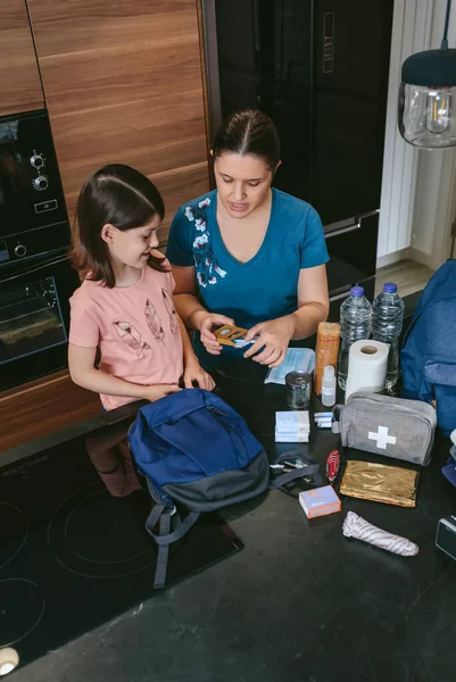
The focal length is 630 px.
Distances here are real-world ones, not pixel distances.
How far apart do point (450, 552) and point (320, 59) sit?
218 centimetres

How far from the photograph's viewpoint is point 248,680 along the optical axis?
88 cm

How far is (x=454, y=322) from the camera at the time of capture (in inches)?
51.2

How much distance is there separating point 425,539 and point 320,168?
2.08 meters

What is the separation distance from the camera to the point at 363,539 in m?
1.08

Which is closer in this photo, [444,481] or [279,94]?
[444,481]

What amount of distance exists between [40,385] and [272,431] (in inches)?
57.1

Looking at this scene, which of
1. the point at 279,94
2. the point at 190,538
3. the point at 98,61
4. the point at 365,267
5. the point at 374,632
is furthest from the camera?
the point at 365,267

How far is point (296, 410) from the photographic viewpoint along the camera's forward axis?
1396 mm

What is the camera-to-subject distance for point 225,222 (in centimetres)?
171

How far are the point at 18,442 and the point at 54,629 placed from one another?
171 centimetres

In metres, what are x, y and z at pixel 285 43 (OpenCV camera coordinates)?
(0.23, -1.20, 2.52)

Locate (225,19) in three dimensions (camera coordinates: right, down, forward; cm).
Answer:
(-1, -124, 241)

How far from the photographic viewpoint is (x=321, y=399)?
144 cm

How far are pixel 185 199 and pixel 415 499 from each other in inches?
70.3

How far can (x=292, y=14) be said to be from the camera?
247cm

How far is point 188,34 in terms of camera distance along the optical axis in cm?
234

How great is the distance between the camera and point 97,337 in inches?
55.8

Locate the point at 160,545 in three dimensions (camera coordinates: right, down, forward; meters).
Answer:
(-0.12, 0.35, 1.09)

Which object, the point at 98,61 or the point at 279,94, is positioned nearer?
the point at 98,61

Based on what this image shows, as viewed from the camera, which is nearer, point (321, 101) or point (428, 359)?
point (428, 359)

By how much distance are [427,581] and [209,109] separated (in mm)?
2035

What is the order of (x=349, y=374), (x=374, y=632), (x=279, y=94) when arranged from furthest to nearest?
(x=279, y=94) > (x=349, y=374) > (x=374, y=632)
